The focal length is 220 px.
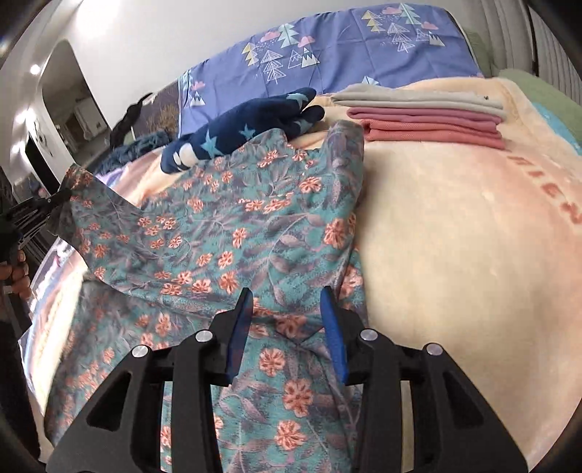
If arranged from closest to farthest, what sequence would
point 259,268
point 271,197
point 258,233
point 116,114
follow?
point 259,268 < point 258,233 < point 271,197 < point 116,114

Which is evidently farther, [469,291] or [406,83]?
[406,83]

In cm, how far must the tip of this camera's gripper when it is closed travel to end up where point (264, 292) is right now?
2.1

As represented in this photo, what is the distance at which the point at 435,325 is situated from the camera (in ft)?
0.301

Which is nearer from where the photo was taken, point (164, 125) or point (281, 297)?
point (281, 297)

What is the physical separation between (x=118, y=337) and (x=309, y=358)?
7.51 inches

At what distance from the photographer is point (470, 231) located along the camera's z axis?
11.5 centimetres

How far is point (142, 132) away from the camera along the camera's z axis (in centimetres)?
108.0

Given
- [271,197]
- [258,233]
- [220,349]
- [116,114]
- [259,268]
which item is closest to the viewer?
[220,349]

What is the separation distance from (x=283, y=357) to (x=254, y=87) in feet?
3.454

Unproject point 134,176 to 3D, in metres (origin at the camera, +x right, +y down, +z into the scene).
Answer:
(-0.584, -0.230, 0.672)

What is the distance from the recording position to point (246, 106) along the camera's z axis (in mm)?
297

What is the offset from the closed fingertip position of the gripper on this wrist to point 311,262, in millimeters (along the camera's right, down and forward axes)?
(13, -21, 10)

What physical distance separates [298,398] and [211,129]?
1.287 feet

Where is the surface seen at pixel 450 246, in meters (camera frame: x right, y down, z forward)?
(0.103, 0.006, 0.115)

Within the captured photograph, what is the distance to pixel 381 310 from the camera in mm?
109

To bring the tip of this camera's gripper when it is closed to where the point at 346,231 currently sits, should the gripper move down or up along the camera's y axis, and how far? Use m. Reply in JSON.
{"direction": "up", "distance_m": 0.041}

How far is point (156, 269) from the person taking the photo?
0.208 meters

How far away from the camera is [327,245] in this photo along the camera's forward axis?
13.8cm

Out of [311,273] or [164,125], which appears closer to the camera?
[311,273]

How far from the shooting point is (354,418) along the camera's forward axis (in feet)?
0.255

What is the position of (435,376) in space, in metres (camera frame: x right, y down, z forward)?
(0.050, 0.047, 0.053)

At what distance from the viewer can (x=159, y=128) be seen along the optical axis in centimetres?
105.0

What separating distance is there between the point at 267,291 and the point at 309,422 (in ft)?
0.278

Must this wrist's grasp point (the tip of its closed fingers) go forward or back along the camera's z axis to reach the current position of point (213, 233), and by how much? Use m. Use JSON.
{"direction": "forward", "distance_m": 0.087}

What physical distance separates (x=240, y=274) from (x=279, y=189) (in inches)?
4.03

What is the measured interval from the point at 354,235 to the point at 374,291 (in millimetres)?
46
